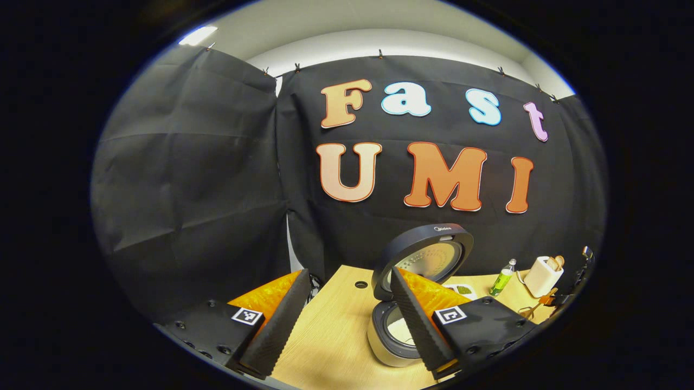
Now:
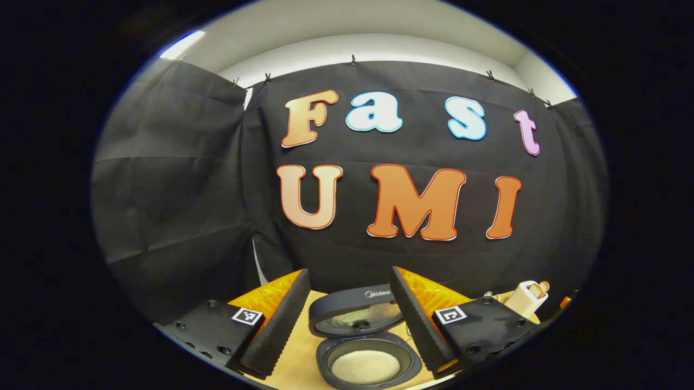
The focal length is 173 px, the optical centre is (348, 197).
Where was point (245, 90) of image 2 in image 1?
[274, 78]
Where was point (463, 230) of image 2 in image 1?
[486, 202]
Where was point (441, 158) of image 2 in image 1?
[465, 139]
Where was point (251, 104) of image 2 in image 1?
[283, 91]
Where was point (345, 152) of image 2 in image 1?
[381, 132]
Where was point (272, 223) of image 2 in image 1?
[307, 202]
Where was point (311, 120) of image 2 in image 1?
[349, 104]
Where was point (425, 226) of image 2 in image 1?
[454, 196]
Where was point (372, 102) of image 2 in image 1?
[403, 90]
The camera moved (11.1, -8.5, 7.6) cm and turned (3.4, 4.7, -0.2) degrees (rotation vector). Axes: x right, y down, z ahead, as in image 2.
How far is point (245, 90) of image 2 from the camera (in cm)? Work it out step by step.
Match in image 1: (274, 78)
Lens distortion: too large to triangulate
Depth by eye ≈ 79.5 cm
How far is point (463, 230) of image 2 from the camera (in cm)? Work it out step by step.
Match in image 1: (486, 202)
Lens distortion: too large to triangulate
Depth by eye ≈ 57.1 cm
